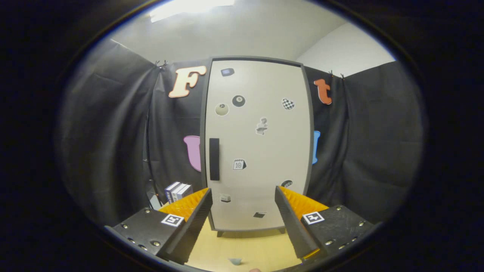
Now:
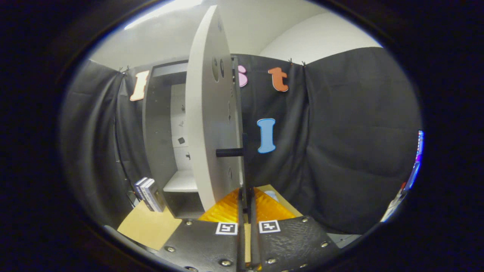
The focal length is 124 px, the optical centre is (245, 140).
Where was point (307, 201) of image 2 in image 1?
hidden
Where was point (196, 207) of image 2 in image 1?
hidden
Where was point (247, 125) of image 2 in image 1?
hidden
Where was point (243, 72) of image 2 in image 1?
hidden
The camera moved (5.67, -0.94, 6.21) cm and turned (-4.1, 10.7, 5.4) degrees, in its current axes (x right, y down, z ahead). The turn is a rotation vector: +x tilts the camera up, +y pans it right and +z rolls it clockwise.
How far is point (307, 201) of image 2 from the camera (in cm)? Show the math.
In image 1: hidden, so can't triangulate
Depth by eye ~ 104.1 cm
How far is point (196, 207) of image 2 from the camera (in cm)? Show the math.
In image 1: hidden, so can't triangulate
Depth by eye ~ 52.6 cm
